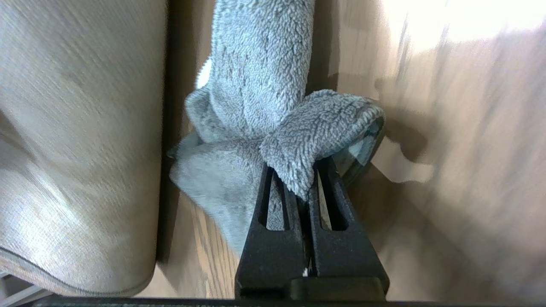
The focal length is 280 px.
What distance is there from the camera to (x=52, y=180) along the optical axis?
0.768 feet

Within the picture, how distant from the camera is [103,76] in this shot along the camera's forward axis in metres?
0.176

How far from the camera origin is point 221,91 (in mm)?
147

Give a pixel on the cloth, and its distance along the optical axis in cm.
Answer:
(260, 85), 12.9 cm

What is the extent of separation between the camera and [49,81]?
0.167 metres

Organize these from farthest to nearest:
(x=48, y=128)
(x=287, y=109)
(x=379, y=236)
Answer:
(x=48, y=128), (x=379, y=236), (x=287, y=109)

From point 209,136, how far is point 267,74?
63mm

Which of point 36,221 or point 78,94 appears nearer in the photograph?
point 78,94

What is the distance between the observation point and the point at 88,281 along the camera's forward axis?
0.330m

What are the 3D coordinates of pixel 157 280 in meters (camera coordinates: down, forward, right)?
(0.194, 0.438, -0.182)

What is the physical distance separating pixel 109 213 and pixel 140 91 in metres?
0.133

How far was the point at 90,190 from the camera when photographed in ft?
0.783

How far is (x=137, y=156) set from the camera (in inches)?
9.08

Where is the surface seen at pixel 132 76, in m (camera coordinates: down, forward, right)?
(-0.056, 0.187, -0.095)

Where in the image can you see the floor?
[469, 170]

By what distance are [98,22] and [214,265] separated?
23.8 cm

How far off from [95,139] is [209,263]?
17.2 centimetres

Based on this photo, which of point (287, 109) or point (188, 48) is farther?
point (188, 48)

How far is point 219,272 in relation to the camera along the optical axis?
11.55 inches
